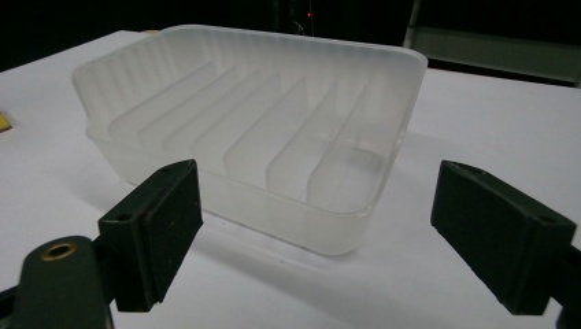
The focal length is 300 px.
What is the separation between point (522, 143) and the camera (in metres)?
0.281

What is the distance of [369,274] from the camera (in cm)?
18.5

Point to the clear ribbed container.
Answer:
(295, 206)

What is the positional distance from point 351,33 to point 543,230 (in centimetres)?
178.5

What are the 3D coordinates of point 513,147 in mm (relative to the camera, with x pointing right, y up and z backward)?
(209, 16, -277)

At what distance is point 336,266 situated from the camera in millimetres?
190

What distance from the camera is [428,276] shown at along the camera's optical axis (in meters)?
0.183

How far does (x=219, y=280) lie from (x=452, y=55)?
1740 mm

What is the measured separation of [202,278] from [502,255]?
16.4cm

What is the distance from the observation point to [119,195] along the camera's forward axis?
0.799ft

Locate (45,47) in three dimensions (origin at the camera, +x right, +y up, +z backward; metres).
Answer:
(-0.790, 0.378, -0.957)

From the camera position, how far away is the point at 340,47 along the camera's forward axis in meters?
0.238

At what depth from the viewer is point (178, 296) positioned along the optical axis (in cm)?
17.8

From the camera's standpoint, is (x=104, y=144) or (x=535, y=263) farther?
(x=104, y=144)

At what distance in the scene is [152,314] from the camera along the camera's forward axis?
0.171 meters

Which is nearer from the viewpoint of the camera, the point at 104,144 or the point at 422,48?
the point at 104,144

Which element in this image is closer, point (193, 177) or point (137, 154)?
point (193, 177)

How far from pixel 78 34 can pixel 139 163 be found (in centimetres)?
113.9
